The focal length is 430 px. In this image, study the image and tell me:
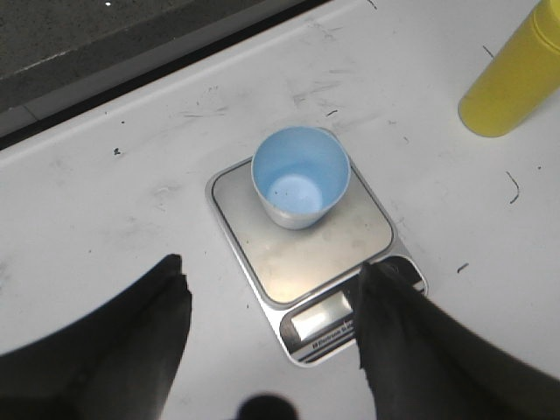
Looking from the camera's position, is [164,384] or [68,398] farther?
[164,384]

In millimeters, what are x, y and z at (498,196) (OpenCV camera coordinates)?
(229, 6, 454)

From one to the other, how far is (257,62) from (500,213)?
31.3 centimetres

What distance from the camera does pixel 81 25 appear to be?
1.302 feet

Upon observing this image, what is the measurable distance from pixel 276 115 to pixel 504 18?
0.316 m

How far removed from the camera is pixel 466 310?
0.410m

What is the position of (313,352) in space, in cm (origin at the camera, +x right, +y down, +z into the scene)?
(2.9, 14.0, 37.4)

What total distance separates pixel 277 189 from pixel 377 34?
254mm

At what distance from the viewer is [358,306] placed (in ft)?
0.397

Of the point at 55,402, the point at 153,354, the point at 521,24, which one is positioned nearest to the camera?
the point at 55,402

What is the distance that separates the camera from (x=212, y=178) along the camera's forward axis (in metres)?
0.410

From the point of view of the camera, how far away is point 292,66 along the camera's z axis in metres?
0.504

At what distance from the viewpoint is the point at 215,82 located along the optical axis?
493 millimetres

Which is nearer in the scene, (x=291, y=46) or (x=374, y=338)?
(x=374, y=338)

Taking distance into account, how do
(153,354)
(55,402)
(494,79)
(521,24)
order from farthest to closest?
(494,79) > (521,24) > (153,354) > (55,402)

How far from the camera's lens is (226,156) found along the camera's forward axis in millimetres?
460

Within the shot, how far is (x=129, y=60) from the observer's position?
0.449 metres

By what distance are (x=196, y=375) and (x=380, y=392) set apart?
0.319m

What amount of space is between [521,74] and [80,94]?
432 millimetres

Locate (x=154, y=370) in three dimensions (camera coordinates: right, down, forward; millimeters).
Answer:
(-27, 39, 94)

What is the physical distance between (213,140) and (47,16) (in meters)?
0.190

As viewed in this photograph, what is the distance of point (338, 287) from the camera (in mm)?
391
